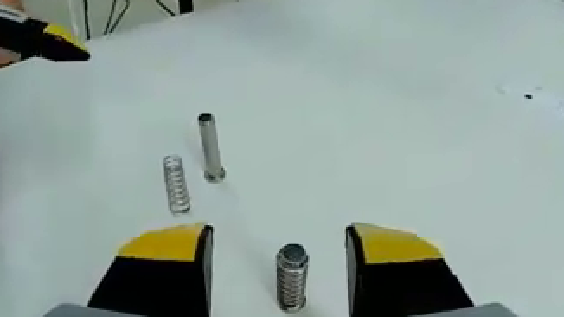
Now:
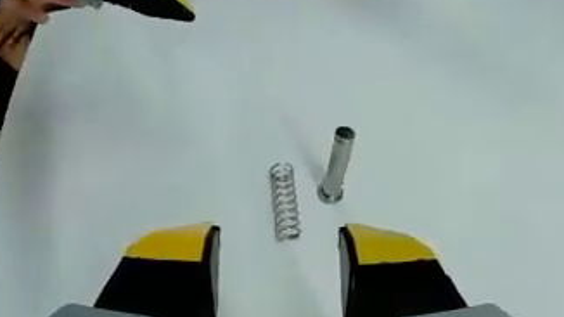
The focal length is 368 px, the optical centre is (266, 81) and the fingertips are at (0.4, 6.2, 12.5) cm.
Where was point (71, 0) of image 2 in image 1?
out of view
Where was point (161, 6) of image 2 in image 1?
[64, 51]
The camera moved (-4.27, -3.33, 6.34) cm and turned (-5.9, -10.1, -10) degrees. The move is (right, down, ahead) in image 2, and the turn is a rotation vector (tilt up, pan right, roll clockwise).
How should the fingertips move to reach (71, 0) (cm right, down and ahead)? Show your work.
In image 1: out of view, so can't triangulate
Estimated depth ≈ 23.7 cm
Right of the camera ≈ -14.2 cm
Down from the camera ≈ -5.9 cm
Offset = (right, down, depth) - fingertips = (-14.2, -5.9, 23.7) - (0.4, 6.2, 12.5) = (-14.6, -12.1, 11.2) cm
Is that point where the fingertips would close? no
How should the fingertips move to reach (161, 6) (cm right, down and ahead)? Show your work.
In image 1: (64, 51)
Lens distortion: too large to triangulate
Estimated depth ≈ 22.4 cm
Right of the camera ≈ -6.6 cm
Down from the camera ≈ -4.8 cm
Offset = (right, down, depth) - fingertips = (-6.6, -4.8, 22.4) - (0.4, 6.2, 12.5) = (-7.0, -11.0, 9.9) cm
Is that point where the fingertips would close? no
